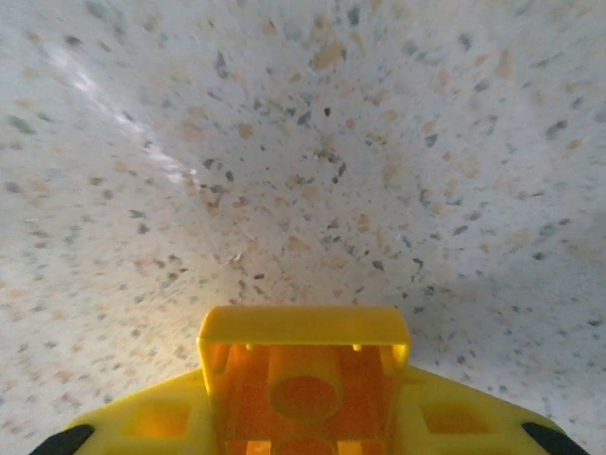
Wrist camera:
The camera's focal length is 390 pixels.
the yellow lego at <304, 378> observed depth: 7.1 centimetres
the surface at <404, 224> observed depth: 8.3 centimetres
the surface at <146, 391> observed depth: 7.3 centimetres
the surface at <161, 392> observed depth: 7.3 centimetres
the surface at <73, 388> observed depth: 10.7 centimetres
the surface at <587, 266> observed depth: 8.6 centimetres
